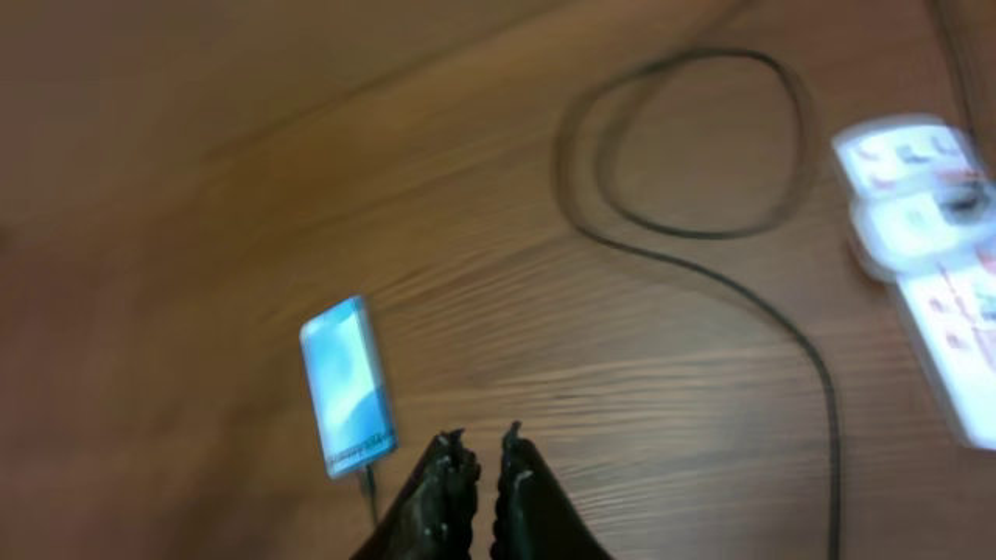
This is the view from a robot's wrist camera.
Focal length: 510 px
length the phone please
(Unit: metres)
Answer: 0.156 m, roughly.
